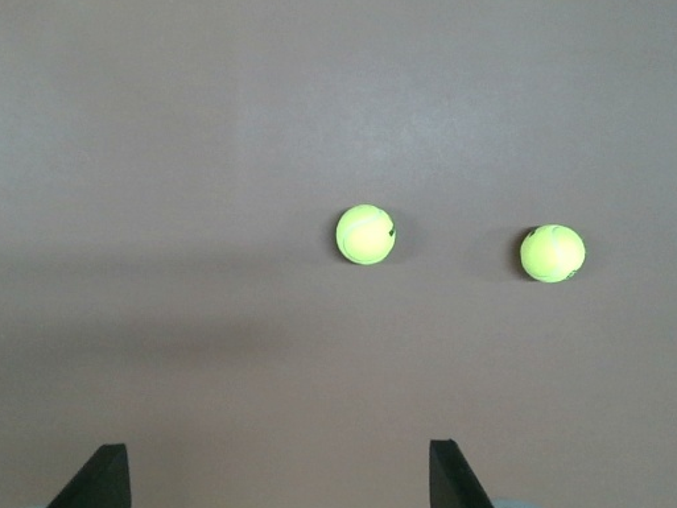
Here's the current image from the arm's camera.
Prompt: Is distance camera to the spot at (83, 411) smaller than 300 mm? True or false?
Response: false

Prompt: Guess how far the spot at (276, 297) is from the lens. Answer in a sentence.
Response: I'd estimate 622 mm.

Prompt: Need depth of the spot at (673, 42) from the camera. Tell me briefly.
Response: Estimated at 603 mm.

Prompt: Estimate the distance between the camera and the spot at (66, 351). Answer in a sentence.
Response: It's roughly 619 mm from the lens.

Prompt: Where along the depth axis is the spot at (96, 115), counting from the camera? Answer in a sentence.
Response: It's roughly 584 mm from the lens.

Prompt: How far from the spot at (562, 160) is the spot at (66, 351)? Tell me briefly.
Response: Close to 648 mm.

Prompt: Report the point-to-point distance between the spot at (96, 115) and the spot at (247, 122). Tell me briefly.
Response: Looks like 176 mm.

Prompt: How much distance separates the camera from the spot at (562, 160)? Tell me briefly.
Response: Maybe 616 mm.

